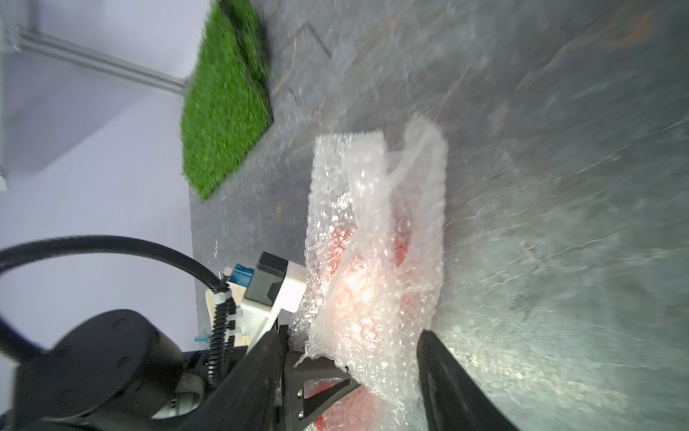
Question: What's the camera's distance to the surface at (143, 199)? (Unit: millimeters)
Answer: 610 mm

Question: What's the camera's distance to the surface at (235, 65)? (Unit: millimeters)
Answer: 381 mm

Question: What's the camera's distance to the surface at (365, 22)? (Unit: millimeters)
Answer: 269 mm

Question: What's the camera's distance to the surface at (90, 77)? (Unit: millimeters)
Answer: 558 mm

